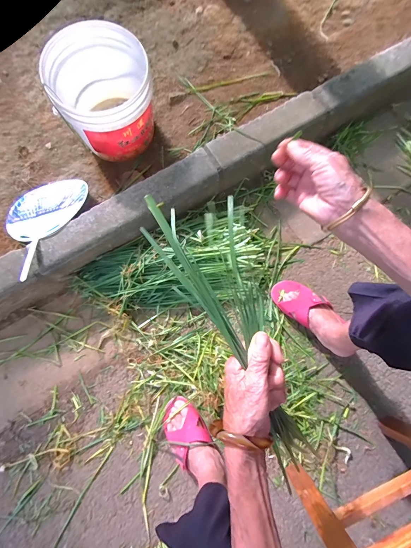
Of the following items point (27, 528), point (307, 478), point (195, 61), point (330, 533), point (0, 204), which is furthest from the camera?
point (195, 61)

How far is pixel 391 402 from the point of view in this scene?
689 mm

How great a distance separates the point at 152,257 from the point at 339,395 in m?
0.572

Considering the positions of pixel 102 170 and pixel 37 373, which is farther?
pixel 102 170

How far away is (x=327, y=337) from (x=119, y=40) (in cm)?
84.2

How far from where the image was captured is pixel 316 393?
687 millimetres

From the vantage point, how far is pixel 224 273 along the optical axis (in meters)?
0.714

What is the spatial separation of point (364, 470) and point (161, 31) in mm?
1376

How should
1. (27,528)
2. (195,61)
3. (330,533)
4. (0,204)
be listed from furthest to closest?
(195,61), (0,204), (27,528), (330,533)

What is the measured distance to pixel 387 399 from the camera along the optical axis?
69.2cm

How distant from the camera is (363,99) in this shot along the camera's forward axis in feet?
2.633

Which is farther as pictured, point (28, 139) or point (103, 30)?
point (28, 139)

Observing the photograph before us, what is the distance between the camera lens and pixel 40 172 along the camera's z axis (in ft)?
2.657

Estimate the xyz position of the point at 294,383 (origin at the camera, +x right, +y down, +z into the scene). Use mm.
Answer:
(216, 267, 690)

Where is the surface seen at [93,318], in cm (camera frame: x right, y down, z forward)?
(-30.3, 12.0, 76.5)

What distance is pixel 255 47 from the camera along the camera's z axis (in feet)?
2.989

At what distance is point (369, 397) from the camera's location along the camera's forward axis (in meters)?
0.701

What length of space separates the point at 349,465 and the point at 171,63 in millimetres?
1223

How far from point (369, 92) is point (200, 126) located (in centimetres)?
48.0

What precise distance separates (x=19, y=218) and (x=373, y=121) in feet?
3.598

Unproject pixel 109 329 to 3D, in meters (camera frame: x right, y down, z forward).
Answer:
(-0.255, 0.149, 0.752)

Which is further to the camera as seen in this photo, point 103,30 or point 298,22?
point 298,22

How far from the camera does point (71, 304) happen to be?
768mm
